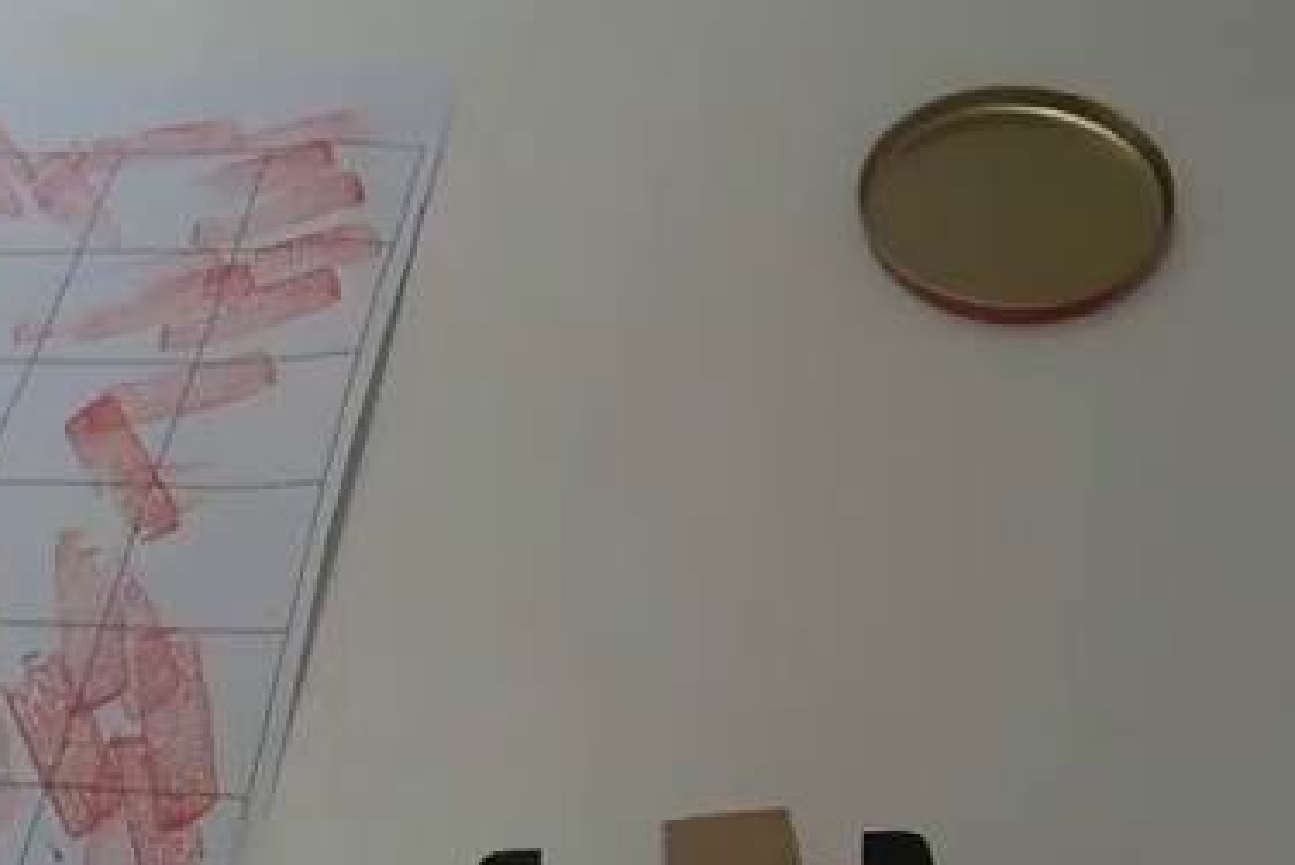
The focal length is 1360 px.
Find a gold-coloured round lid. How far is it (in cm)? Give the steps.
Position in the image: (1021, 201)
Opposite edges: (859, 203), (1172, 203)
Span in the image = 1172 − 859 = 313 px
Physical span ≈ 6.5 cm
Distance = focal length × physical span ÷ span in the image = 1360 × 6.5 ÷ 313 = 28.2 cm
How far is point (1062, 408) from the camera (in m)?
0.261
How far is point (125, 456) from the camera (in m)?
0.278
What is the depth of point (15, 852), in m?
0.235
